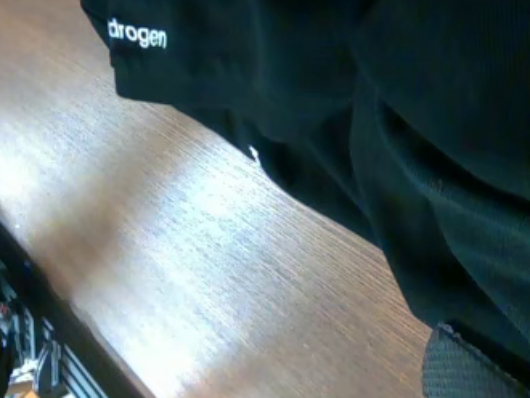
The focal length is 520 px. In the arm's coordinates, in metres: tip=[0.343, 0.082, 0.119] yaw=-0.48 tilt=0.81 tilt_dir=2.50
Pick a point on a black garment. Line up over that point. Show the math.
Black garment: pixel (447, 28)
Going straight down, the gripper lands at: (432, 208)
Offset right in the picture ≈ -0.004 m
Offset up in the picture ≈ 0.052 m
Picture right, in the arm's axes = (cos(yaw), sin(yaw)) = (cos(-0.48), sin(-0.48)) = (0.887, -0.462)
Picture up, in the arm's axes = (-sin(yaw), cos(yaw)) = (0.462, 0.887)
Move = offset right × picture right + offset up × picture up = -0.004 × (0.887, -0.462) + 0.052 × (0.462, 0.887) = (0.020, 0.048) m
Target = tip + move = (0.343, 0.082) + (0.020, 0.048) = (0.363, 0.130) m
Distance to move = √(0.020² + 0.048²) = 0.052 m
Already lined up (within 0.02 m)? 0.052 ≥ 0.02, so no
